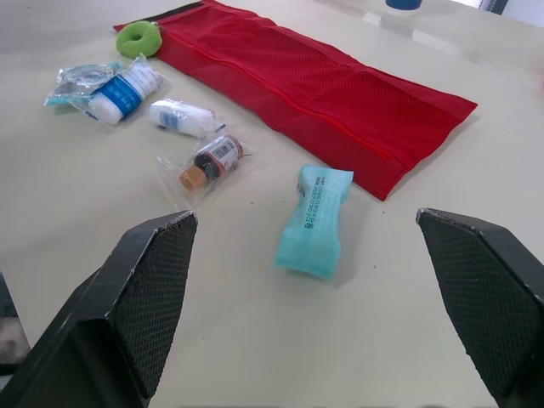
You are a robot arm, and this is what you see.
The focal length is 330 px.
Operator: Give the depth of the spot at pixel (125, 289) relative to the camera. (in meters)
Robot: Estimated at 0.060 m.
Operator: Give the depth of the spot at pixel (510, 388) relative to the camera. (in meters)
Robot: Estimated at 0.063 m.
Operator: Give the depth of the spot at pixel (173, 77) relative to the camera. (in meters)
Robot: Estimated at 0.429 m.
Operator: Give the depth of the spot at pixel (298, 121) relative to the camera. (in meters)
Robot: Estimated at 0.349 m.
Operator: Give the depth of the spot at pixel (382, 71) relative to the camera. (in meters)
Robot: Estimated at 0.409 m.
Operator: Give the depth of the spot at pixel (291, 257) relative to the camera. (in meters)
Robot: Estimated at 0.225 m.
